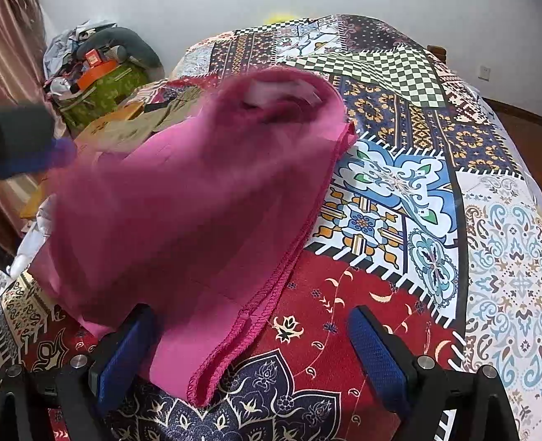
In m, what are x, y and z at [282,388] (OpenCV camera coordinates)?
(0.006, 0.065, 0.084)

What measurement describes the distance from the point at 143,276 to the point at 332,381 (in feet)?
0.321

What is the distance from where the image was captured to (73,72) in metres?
1.187

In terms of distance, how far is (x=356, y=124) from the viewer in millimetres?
284

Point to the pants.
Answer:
[182, 214]

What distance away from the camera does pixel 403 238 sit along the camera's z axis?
0.528 feet

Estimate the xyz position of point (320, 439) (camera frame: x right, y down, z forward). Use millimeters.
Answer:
(21, 82, 69)

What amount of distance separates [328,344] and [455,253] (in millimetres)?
147

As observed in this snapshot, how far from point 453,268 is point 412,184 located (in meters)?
0.107

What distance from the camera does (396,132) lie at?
0.288 metres

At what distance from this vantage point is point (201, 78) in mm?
612

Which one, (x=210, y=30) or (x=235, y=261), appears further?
(x=210, y=30)

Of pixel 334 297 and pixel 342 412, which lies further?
pixel 334 297

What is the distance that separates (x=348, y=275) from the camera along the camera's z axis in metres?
0.130

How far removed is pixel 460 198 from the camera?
193 millimetres

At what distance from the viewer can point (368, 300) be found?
4.75 inches

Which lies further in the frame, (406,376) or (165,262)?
(165,262)

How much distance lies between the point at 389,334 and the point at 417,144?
0.267 metres
